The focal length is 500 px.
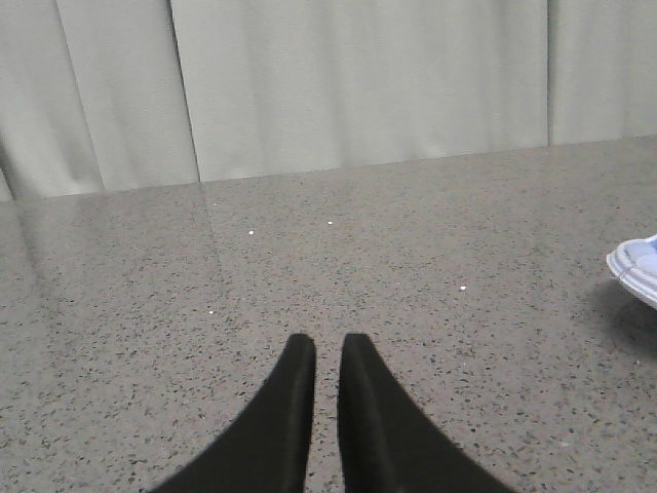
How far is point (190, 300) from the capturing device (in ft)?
1.156

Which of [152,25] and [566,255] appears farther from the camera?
[152,25]

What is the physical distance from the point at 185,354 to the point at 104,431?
6.1 cm

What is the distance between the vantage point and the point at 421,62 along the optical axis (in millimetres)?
604

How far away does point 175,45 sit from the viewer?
0.580 m

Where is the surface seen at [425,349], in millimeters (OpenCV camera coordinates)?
(52, 66, 272)

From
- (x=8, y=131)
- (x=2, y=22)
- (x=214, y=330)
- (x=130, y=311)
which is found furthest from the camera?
(x=8, y=131)

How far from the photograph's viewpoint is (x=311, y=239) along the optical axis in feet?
1.412

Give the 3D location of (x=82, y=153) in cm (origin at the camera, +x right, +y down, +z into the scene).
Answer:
(-30.2, -8.9, 62.4)

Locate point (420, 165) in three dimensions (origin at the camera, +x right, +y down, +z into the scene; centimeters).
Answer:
(10.9, -7.2, 60.4)

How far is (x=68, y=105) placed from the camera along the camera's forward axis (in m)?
0.600

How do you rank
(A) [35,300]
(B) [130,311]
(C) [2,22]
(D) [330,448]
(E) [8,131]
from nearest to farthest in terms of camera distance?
(D) [330,448]
(B) [130,311]
(A) [35,300]
(C) [2,22]
(E) [8,131]

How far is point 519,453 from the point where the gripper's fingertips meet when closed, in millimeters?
131

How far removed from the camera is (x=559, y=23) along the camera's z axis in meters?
0.586

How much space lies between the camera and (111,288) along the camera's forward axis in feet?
1.261

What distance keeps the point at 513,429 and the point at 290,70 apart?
18.87 inches

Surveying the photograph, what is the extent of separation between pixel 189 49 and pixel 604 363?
51.5 cm

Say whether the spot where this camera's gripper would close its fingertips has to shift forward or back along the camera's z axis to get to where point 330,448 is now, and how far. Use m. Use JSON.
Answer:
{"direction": "forward", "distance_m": 0.101}

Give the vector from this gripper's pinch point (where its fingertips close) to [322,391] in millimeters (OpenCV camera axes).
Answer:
(-3, 49, 134)

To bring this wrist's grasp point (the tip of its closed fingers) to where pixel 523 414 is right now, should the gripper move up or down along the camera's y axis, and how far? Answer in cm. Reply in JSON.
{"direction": "down", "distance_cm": 4.9}

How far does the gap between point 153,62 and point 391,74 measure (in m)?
0.278

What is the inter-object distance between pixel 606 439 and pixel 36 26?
25.37 inches

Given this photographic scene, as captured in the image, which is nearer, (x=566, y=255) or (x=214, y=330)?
(x=214, y=330)

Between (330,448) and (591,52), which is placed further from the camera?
(591,52)

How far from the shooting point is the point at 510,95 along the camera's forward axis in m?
0.618

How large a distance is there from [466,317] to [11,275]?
14.47 inches

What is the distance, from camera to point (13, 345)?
32.2 cm
